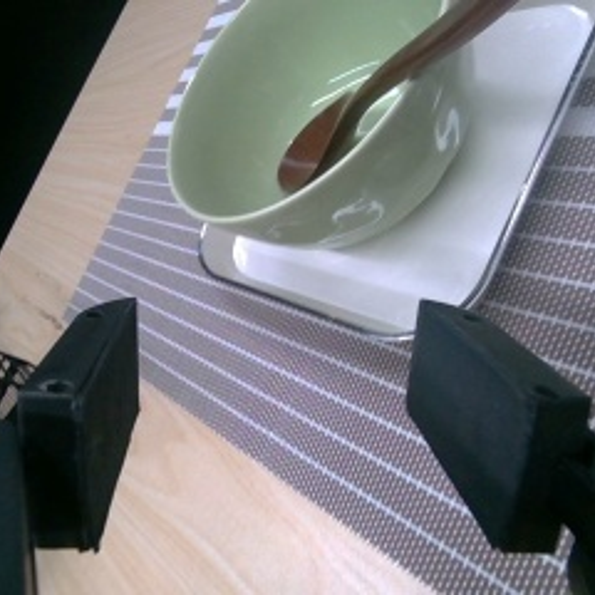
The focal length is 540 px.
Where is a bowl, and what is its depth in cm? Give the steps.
Pixel: (298, 48)
Edge pixels: (174, 123), (467, 123)
Apparent size = 467 - 174 = 293 px
Actual size: about 11.7 cm
Depth = focal length * actual size / apparent size = 540 * 11.7 / 293 = 21.6 cm
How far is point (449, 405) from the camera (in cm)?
8.8
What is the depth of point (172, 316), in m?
0.302
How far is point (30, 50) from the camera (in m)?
1.061
